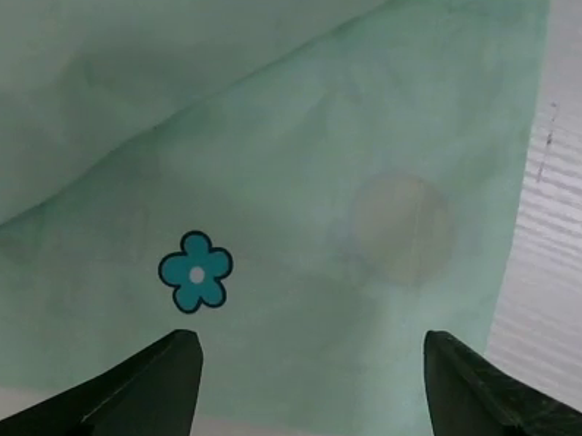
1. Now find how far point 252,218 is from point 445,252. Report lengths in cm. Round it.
6 centimetres
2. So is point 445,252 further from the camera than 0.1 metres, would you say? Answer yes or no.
yes
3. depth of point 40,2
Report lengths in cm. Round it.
19 centimetres
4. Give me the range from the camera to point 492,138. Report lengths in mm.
180 millimetres
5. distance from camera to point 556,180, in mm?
178 millimetres
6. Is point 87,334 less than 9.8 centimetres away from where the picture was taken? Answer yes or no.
no
